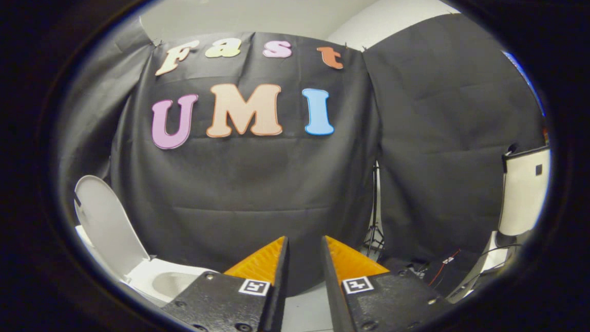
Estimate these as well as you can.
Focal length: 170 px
Need the closer of the thin tripod stand at pixel (373, 231) and the black cloth wall at pixel (243, 195) to the camera.
A) the thin tripod stand B) the black cloth wall
Answer:
B
Which object, the spot at (383, 106) or the spot at (257, 232), has more distance to the camera?
A) the spot at (383, 106) B) the spot at (257, 232)
Answer:
A
Depth check: which is nearer the camera, the spot at (184, 137) or the spot at (378, 94)?
A) the spot at (184, 137) B) the spot at (378, 94)
Answer:
A
Could you check if the spot at (286, 122) is closer to the camera than 37 centimetres?
A) No B) Yes
Answer:
A
Quick one: depth of the spot at (277, 174)?
A) 74 centimetres B) 41 centimetres
Answer:
A
